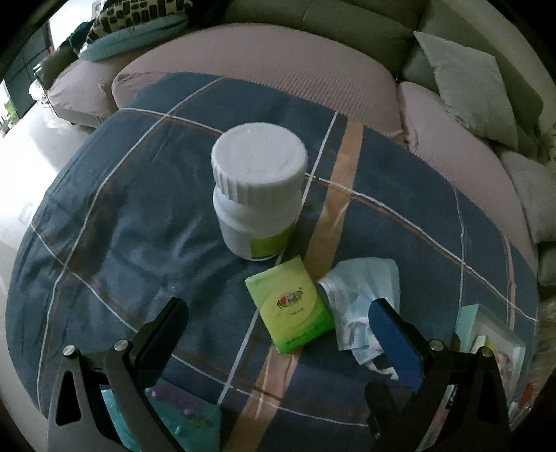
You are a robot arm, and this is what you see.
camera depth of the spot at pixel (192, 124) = 0.214 meters
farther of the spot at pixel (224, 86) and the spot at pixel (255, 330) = the spot at pixel (224, 86)
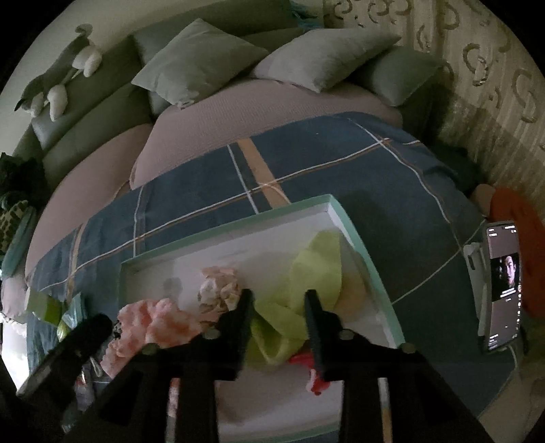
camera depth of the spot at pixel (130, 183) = 0.436 meters
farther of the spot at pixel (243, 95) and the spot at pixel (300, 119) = the spot at pixel (243, 95)
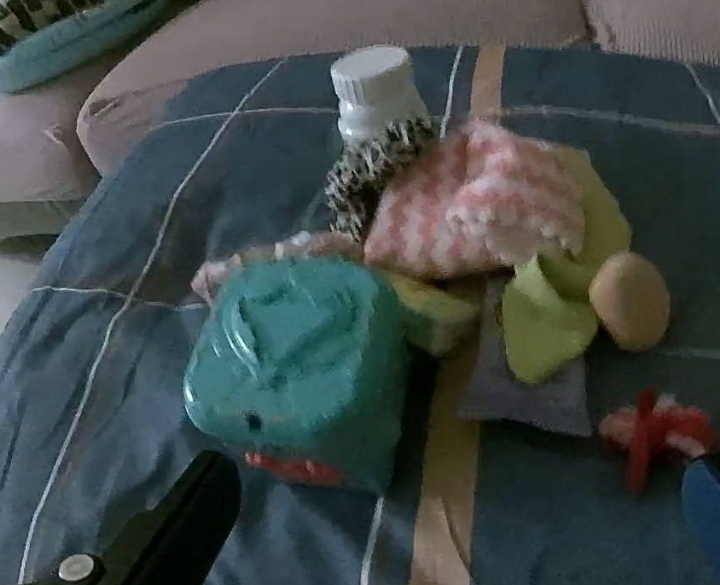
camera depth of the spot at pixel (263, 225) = 0.373 meters
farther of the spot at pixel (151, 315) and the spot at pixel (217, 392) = the spot at pixel (151, 315)
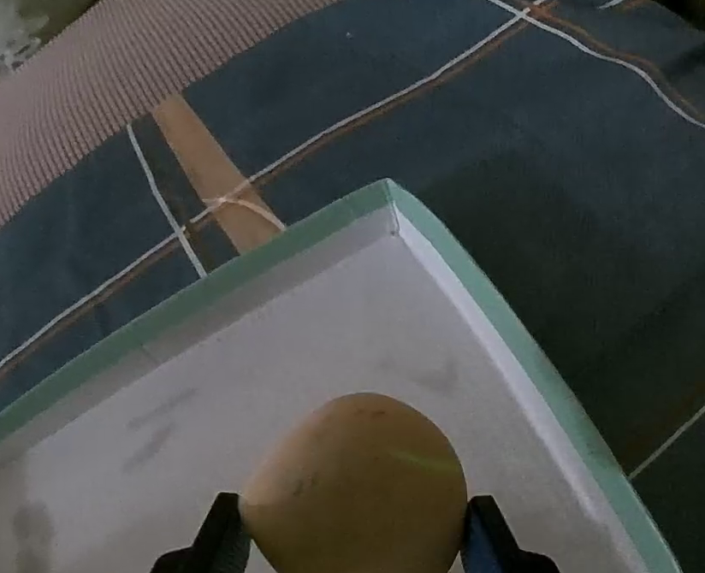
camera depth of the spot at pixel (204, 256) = 0.254 meters
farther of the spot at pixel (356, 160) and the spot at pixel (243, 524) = the spot at pixel (356, 160)
